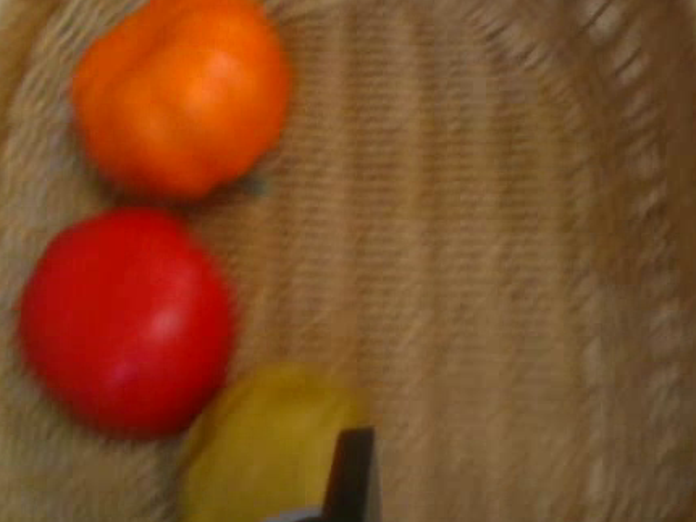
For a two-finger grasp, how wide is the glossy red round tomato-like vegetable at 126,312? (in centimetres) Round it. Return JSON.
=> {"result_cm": 7}
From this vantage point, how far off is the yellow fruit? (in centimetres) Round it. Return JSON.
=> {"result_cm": 30}
